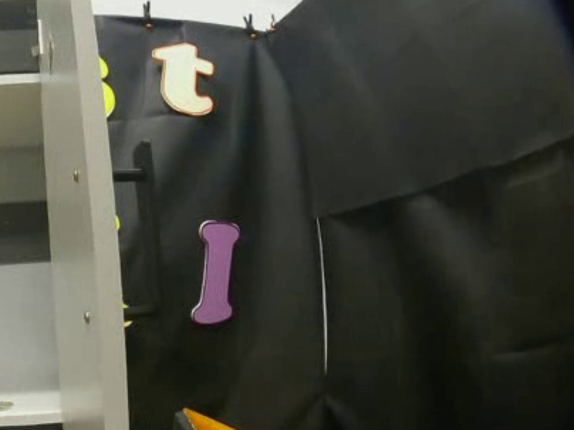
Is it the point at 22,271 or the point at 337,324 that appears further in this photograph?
the point at 337,324

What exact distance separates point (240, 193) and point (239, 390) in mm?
576

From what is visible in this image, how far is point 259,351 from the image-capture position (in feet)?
3.567

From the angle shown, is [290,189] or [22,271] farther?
[290,189]

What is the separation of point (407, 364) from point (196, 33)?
112.3 cm

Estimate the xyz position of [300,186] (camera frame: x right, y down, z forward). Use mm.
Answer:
(43, -89, 1213)

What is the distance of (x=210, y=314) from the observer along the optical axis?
102.2 cm

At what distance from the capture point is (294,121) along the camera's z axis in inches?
48.98

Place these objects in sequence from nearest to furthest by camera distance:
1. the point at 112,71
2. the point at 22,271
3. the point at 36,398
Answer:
the point at 36,398, the point at 22,271, the point at 112,71

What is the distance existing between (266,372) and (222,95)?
33.06 inches

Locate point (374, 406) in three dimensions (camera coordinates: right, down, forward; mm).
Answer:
(300, 530, 1028)

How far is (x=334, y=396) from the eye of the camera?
3.716 feet

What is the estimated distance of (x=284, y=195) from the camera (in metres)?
1.180

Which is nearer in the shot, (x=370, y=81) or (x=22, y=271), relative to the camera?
(x=22, y=271)

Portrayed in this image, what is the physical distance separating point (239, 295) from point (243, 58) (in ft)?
2.490

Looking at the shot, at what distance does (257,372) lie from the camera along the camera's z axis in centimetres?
108.0

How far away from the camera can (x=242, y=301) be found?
1073 millimetres

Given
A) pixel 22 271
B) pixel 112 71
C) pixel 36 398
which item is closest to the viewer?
pixel 36 398

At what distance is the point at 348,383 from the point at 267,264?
1.450ft

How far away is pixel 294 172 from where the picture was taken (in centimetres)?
121.0

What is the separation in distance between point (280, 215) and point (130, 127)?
46.4 cm

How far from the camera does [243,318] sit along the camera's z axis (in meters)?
1.071

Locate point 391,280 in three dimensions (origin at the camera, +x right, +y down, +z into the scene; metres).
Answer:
(0.281, 0.162, 1.037)
